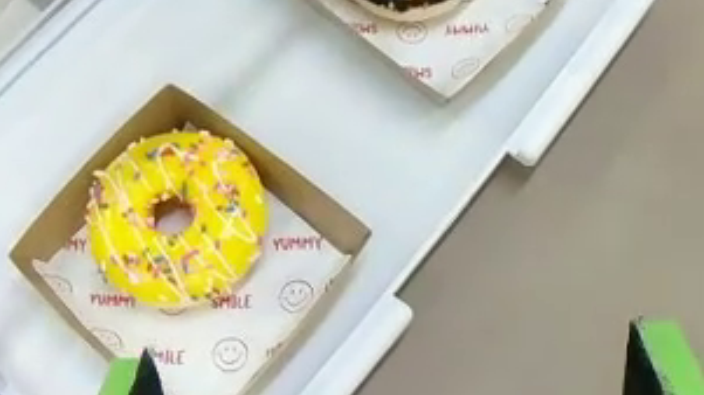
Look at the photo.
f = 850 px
Question: Left or right: which direction should I push the yellow donut to widen its gap from the photo's centre line?
Answer: Left

Question: To find the yellow donut in a copy of this photo rotated 180 degrees, should you look on the left or right?
Answer: Right

